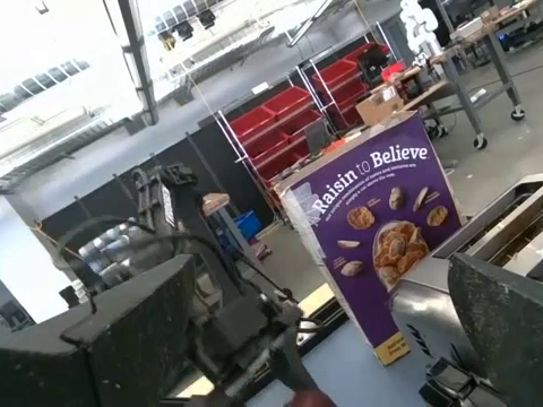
depth from camera for the spot at <34, 138>
[meters]
=> 3.96 meters
the depth at the spot at <252, 218>, in meters?
=> 4.41 meters
I want to know how far the spot at <384, 373> is from the camera. [meters]
=> 0.50 meters
please estimate depth for the spot at <299, 132>
[meters]
=> 4.23 meters
